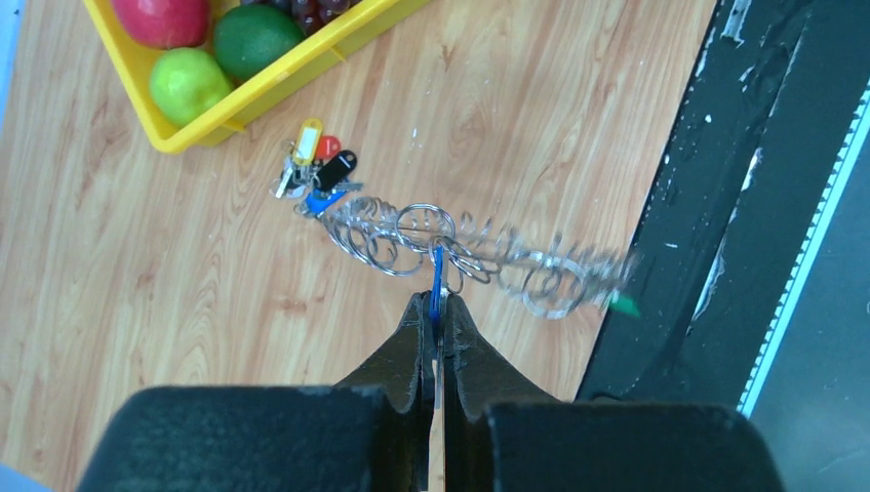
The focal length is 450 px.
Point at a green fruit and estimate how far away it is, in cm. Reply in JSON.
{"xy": [189, 84], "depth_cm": 38.4}
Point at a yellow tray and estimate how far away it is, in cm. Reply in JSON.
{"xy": [357, 26], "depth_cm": 35.8}
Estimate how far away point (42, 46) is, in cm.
50.0
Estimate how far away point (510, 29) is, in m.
0.387
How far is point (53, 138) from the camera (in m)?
0.502
